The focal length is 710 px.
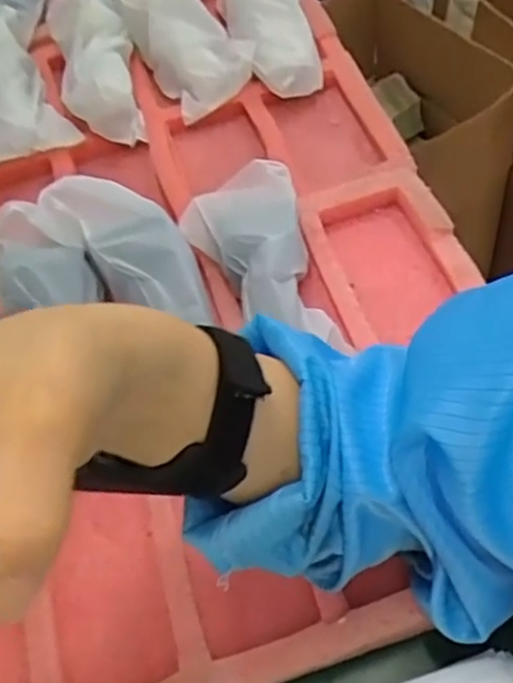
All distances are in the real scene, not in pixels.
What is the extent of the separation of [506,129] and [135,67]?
613 mm

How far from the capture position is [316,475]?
0.974 feet

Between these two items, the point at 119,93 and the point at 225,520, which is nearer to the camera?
the point at 225,520

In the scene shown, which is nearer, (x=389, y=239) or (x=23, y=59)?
(x=389, y=239)

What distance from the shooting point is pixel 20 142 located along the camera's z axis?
2.082 ft

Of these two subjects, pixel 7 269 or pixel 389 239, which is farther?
pixel 389 239

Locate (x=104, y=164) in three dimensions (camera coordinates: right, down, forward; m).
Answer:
(-0.135, -0.156, 0.662)

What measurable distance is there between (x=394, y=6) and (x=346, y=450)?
3.316 ft

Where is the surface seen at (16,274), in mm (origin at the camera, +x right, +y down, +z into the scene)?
(-159, -43, 486)

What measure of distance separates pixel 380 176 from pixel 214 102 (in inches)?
6.95

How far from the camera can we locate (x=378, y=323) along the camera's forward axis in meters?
0.500

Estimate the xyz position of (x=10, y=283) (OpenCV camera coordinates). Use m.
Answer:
(-0.163, -0.037, 0.488)

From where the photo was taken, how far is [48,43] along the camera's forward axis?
2.408ft

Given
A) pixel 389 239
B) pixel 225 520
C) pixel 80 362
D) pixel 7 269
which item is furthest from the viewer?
pixel 389 239

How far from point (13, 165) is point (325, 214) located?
0.282 metres

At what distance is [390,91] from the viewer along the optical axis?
1.218 metres

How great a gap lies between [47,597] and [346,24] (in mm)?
1066

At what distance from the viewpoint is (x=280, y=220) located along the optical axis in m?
0.494

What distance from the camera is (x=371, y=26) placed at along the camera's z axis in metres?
1.183

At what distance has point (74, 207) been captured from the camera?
498 mm

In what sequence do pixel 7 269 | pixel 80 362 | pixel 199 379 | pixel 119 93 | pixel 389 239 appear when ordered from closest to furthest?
1. pixel 80 362
2. pixel 199 379
3. pixel 7 269
4. pixel 389 239
5. pixel 119 93

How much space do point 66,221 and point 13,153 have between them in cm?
17.1

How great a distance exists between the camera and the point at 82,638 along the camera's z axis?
405 mm
